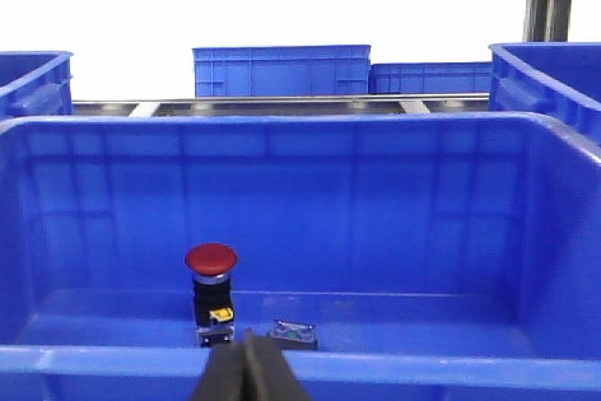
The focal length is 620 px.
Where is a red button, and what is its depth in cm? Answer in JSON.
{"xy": [209, 259], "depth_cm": 45.8}
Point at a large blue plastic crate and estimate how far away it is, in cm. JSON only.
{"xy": [289, 70], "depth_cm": 144.0}
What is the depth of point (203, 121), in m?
0.490
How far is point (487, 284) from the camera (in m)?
0.520
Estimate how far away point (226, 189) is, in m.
0.508
